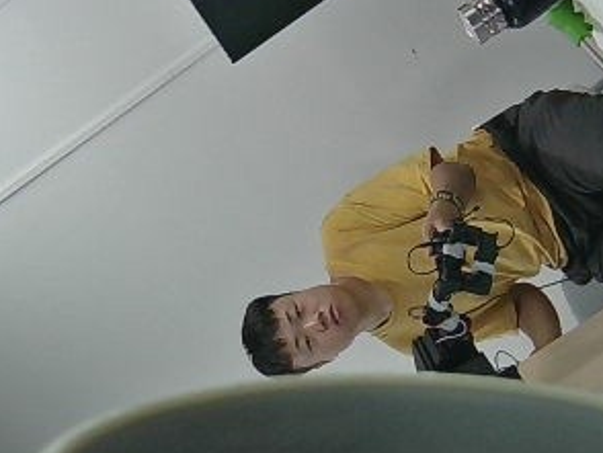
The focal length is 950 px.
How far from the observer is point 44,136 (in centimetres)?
268.7

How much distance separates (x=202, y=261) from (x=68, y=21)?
0.805 meters

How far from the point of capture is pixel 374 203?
7.359 feet

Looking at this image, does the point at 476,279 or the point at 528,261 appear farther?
the point at 528,261

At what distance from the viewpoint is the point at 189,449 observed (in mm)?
139

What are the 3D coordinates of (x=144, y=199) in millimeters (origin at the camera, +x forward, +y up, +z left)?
(2801, 78, 465)

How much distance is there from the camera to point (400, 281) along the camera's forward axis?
7.241 feet

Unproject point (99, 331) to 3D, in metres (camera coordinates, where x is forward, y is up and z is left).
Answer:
(2.934, -0.327, 0.630)

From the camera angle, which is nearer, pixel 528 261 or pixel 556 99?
pixel 556 99

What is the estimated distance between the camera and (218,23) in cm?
74.5

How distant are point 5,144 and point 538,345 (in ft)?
5.114

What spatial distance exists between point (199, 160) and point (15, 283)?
26.44 inches

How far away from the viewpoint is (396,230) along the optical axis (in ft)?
7.229

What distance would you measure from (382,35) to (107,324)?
1210 mm

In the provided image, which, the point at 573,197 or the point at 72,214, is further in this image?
the point at 72,214

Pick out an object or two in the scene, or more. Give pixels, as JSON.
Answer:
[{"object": "operator", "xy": [433, 263]}]

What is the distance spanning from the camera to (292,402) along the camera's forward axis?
146mm

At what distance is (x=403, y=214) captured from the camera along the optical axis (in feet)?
7.180
